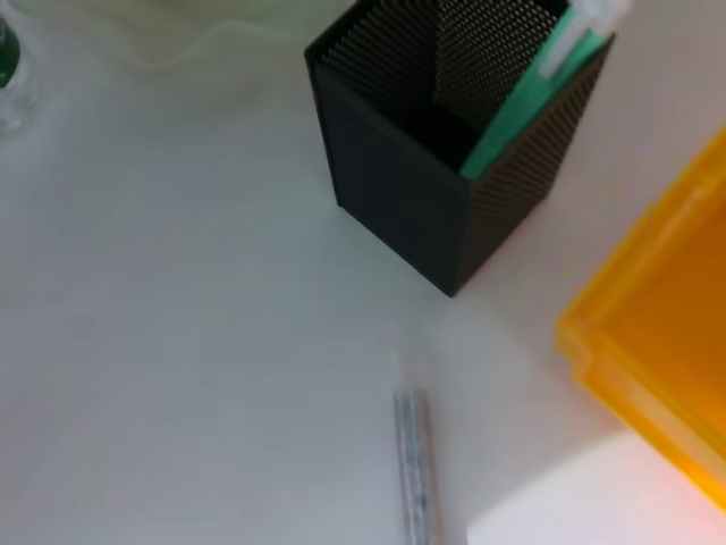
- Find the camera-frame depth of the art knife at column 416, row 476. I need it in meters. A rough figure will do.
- 0.28 meters
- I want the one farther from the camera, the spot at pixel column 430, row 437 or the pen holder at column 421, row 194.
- the spot at pixel column 430, row 437
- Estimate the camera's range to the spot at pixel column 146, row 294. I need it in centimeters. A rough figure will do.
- 31 centimeters
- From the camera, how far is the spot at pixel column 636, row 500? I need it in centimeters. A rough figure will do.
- 27 centimeters
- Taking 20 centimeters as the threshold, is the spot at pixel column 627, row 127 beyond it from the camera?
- yes
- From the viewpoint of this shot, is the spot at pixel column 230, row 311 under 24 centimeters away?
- no
